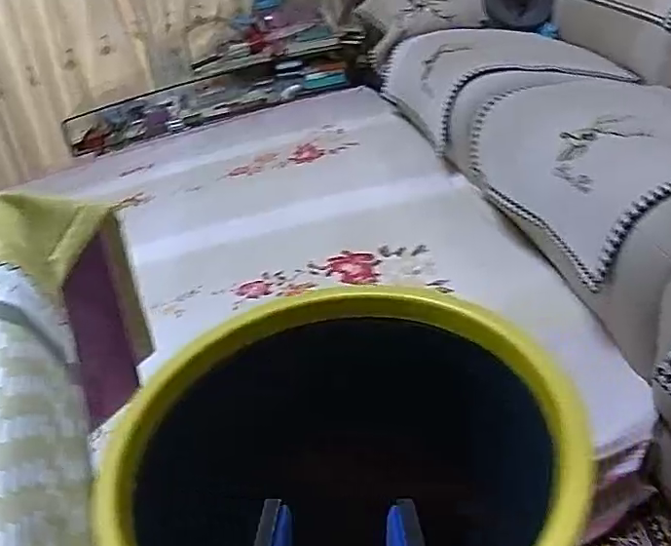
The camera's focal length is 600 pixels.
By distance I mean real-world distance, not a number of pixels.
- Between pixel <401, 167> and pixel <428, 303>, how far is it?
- Approx. 1.39 m.
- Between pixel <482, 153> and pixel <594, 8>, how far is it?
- Approx. 0.80 m.
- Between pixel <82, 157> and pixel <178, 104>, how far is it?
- Approx. 0.48 m.
